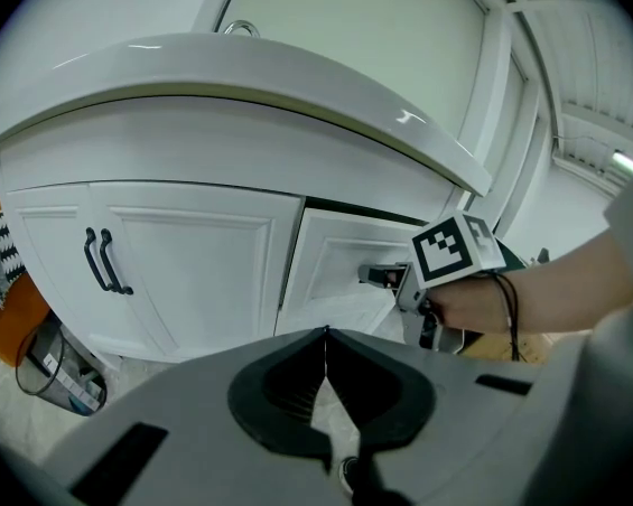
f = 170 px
* **the surface at <210, 124> camera distance:** 12.9 cm
* **the surface at <211, 146> camera distance:** 14.2 cm
* **the surface at <369, 153> camera distance:** 19.2 cm
* **the surface at <388, 247> camera distance:** 30.3 cm
* **the surface at <281, 156> camera distance:** 17.0 cm
* **the surface at <234, 278> camera distance:** 25.0 cm
